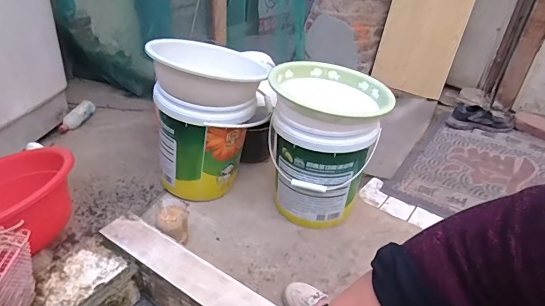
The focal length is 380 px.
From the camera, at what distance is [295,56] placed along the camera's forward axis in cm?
230.8

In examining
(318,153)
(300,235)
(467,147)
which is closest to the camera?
(318,153)

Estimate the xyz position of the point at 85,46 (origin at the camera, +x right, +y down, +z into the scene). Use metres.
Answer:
(-0.858, -0.487, 1.755)

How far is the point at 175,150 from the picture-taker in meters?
1.182

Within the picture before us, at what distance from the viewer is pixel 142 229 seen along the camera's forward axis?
0.991 metres

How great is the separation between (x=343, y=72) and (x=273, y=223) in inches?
21.36

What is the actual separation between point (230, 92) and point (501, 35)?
4.954 feet

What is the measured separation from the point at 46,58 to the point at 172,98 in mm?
650

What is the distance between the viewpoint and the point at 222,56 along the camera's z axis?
3.963 ft

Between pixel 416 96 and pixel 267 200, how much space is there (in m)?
1.201

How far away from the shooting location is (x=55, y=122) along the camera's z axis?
1.506m

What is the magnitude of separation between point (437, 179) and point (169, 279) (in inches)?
43.13

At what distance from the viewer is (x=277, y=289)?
1019mm

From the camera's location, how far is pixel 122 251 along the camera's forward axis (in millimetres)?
933

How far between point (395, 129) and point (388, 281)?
166.8cm

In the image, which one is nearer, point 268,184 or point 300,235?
point 300,235

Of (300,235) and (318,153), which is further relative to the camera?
(300,235)

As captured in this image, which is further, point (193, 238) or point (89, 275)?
point (193, 238)

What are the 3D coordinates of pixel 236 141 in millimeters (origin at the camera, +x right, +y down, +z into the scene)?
(-113, -37, 1212)

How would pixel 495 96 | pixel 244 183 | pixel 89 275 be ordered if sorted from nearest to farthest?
1. pixel 89 275
2. pixel 244 183
3. pixel 495 96

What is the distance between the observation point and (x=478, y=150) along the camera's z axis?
1645mm

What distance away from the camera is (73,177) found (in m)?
1.319

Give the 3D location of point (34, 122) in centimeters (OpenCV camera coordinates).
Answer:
(-87.2, -11.3, 140.2)
